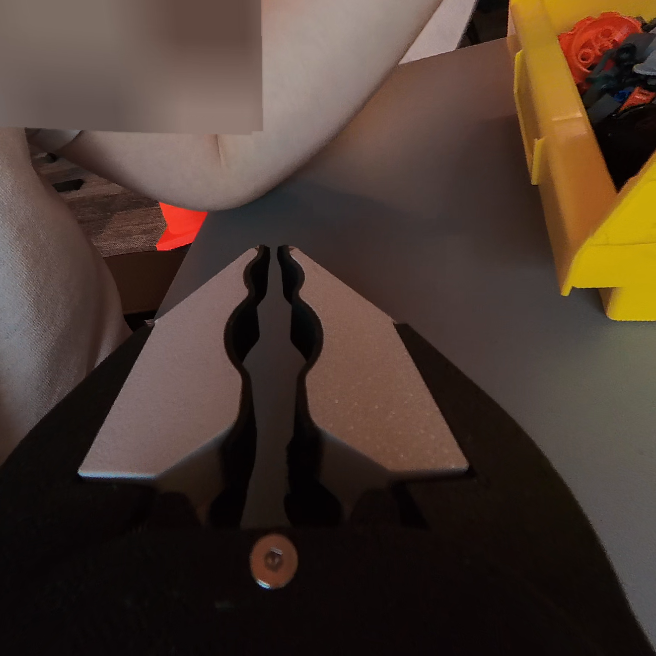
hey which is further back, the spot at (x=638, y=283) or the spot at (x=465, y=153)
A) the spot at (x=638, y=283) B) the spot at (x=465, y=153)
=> B
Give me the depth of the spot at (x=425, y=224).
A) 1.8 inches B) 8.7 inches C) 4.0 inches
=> B
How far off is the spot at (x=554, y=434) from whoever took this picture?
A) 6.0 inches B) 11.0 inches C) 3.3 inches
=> A
